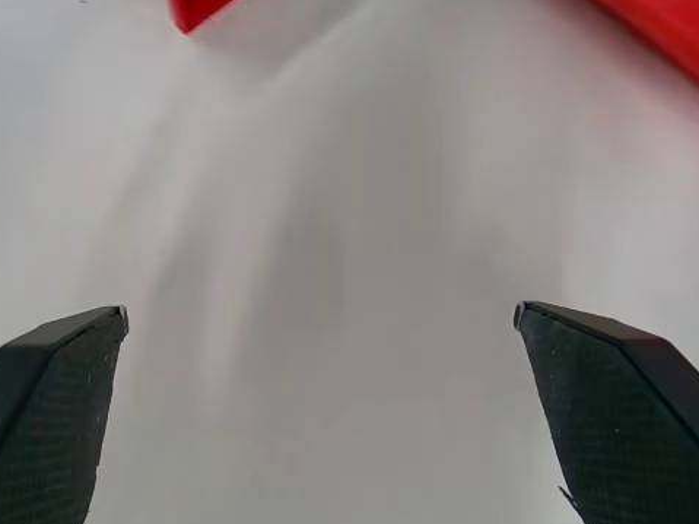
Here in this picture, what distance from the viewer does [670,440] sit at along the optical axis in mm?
67

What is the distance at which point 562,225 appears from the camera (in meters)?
0.174

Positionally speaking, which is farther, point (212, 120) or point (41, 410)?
point (212, 120)

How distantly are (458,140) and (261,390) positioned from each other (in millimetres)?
101

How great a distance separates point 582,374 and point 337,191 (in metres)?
0.110

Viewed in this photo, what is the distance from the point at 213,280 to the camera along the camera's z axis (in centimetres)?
16.8

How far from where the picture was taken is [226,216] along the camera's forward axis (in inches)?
7.02

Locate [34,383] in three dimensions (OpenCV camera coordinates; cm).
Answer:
(-3.7, 1.4, 6.5)

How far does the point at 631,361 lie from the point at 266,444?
0.094 meters

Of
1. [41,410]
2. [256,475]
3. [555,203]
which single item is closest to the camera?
[41,410]

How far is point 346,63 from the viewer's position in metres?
0.207

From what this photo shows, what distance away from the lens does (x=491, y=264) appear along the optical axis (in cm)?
16.7

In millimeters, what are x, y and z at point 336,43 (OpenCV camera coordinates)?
(-5, -79, 212)

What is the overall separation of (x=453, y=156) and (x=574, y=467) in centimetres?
11.9

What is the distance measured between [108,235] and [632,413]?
153 millimetres

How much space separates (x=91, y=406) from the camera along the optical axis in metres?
0.082

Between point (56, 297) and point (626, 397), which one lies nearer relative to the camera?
point (626, 397)

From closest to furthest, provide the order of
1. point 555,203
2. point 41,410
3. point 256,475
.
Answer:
1. point 41,410
2. point 256,475
3. point 555,203

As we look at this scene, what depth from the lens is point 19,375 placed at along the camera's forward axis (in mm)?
65

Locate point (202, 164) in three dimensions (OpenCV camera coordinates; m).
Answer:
(-0.049, -0.032, 0.188)

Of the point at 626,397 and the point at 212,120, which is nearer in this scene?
the point at 626,397

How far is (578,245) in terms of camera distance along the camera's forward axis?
0.560ft
